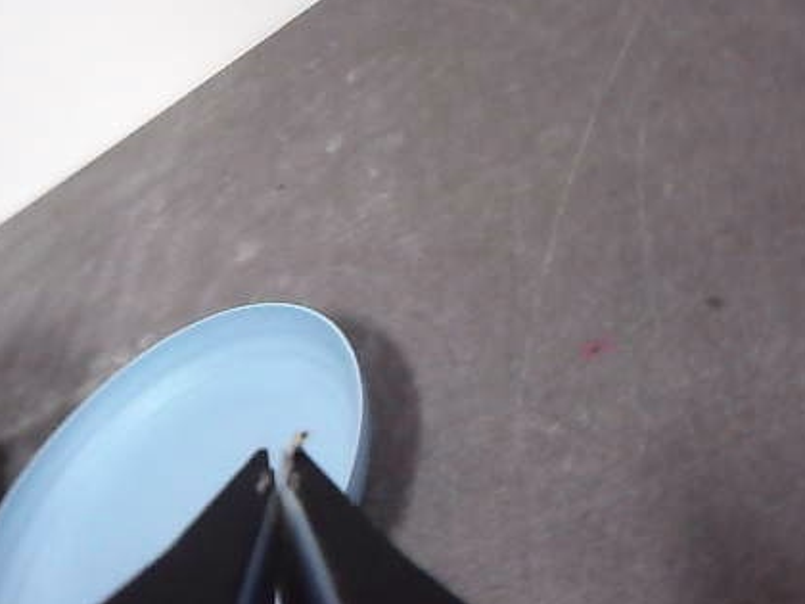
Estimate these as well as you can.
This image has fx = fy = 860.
Q1. Determine how far the end effector tips are from the blue plate located at (171, 459).
A1. 9.9 inches

